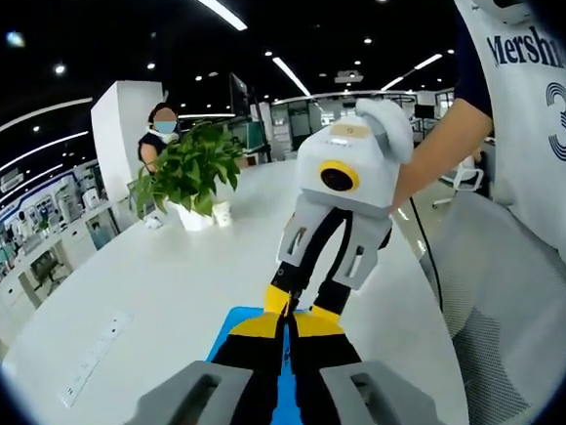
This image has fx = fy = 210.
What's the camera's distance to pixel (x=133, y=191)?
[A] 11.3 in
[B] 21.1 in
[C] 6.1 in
B
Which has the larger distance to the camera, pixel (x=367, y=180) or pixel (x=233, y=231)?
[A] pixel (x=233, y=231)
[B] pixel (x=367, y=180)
A
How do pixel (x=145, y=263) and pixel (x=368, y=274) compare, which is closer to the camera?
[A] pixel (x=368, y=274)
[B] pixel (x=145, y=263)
A
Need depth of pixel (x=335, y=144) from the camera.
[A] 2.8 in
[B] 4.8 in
B
